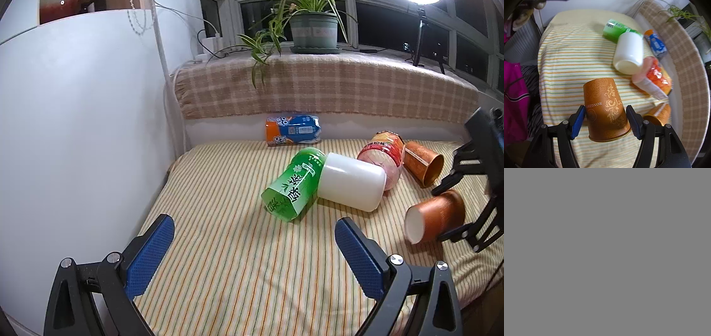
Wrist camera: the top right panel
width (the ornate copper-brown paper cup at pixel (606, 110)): 5.3 centimetres
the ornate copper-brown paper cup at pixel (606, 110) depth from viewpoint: 9.2 centimetres
